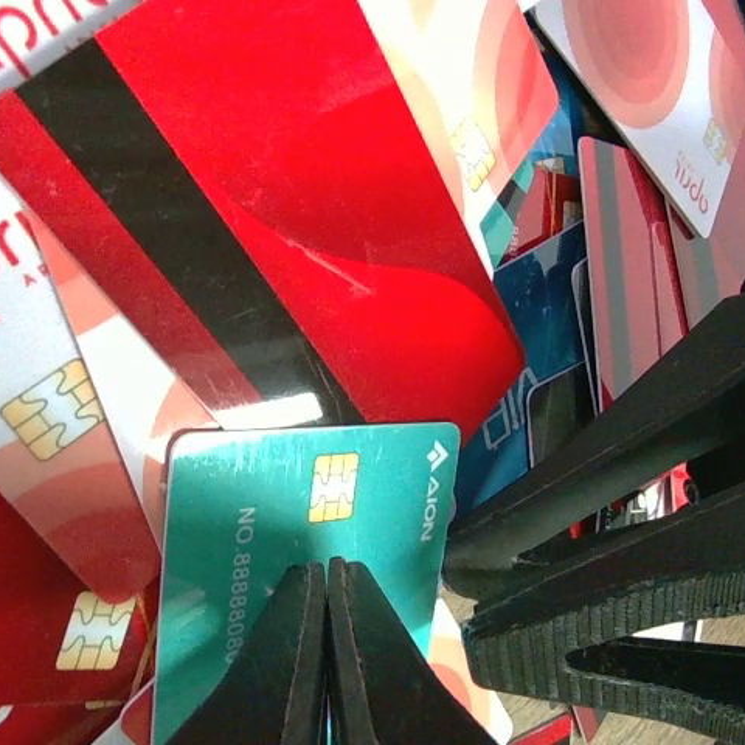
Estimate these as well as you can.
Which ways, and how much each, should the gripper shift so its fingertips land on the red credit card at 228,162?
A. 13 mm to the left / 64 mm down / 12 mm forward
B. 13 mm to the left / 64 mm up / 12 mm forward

B.

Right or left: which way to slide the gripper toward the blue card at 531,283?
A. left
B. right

B.

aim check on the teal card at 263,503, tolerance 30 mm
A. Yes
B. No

A.

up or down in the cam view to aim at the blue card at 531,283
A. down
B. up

B.

